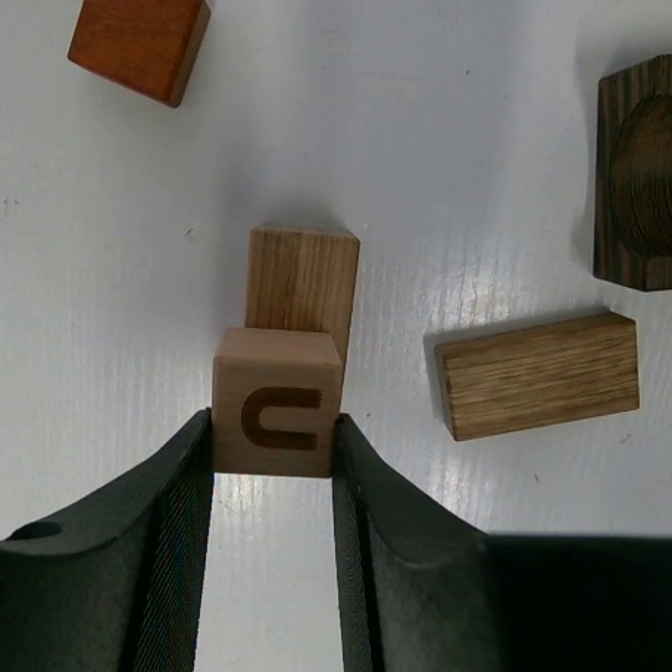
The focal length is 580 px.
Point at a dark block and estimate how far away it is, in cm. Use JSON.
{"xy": [668, 177], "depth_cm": 16.4}
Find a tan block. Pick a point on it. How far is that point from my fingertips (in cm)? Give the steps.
Where the fingertips would meet: at (274, 425), depth ~ 14.9 cm
Tan block: at (303, 278), depth ~ 15.6 cm
Forward = object depth - fingertip depth = 15.6 - 14.9 = 0.7 cm
Right of the fingertips ~ 0.7 cm
Down from the fingertips ~ -3.9 cm
Straight-line distance = sqrt(forward**2 + right**2 + down**2) = sqrt(0.7**2 + 0.7**2 + (-3.9)**2) = 4.0 cm
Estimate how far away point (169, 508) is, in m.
0.091
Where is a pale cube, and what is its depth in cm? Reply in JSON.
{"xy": [278, 385], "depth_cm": 13.3}
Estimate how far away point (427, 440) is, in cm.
20.0
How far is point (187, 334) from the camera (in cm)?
19.2
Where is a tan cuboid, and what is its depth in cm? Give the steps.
Pixel: (538, 375)
Opposite edges: (440, 389), (637, 358)
Size in the image = sqrt((637 - 440)**2 + (389 - 358)**2) = 199 px
Physical size ~ 6.1 cm
Distance from the camera = focal length * physical size / size in the image = 580 * 6.1 / 199 = 17.8 cm
